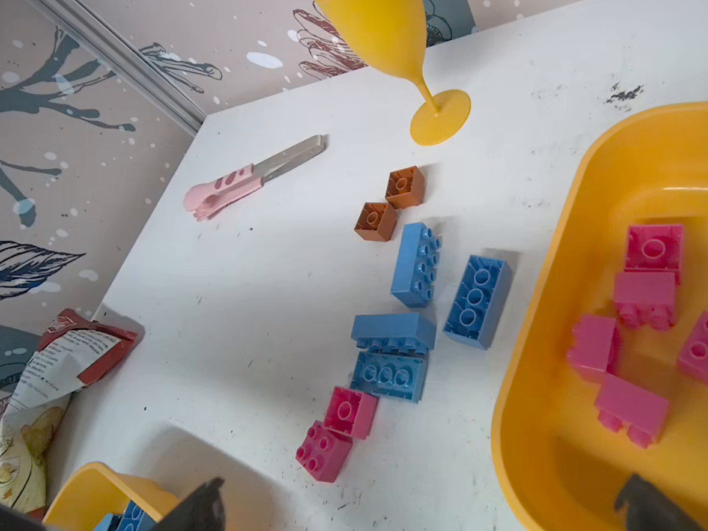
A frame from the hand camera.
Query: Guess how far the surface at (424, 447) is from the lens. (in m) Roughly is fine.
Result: 0.29m
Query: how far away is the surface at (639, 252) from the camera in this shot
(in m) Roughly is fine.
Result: 0.24m
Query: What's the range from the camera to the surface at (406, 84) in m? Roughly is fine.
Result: 0.52m
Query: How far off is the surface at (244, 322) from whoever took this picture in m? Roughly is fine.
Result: 0.50m
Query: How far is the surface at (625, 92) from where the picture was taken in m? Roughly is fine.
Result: 0.32m
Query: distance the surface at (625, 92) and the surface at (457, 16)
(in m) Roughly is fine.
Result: 0.26m
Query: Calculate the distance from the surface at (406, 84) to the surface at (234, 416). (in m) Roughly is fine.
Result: 0.41m
